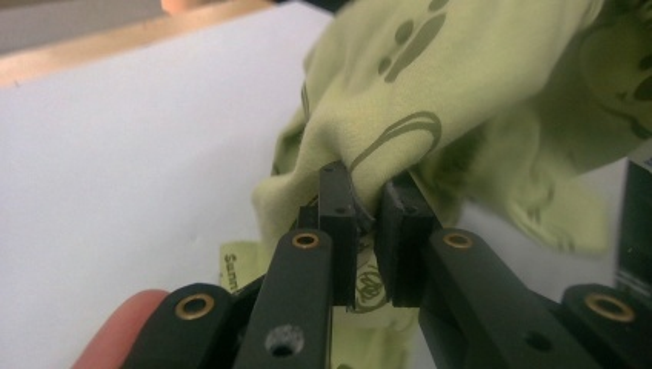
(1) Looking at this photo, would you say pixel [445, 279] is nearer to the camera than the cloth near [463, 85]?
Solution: Yes
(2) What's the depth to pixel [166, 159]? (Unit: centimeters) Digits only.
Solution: 24.7
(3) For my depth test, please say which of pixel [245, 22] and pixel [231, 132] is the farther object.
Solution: pixel [245, 22]
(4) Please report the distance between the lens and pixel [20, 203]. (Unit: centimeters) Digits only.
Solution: 20.8
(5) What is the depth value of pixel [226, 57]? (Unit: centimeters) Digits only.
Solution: 36.3
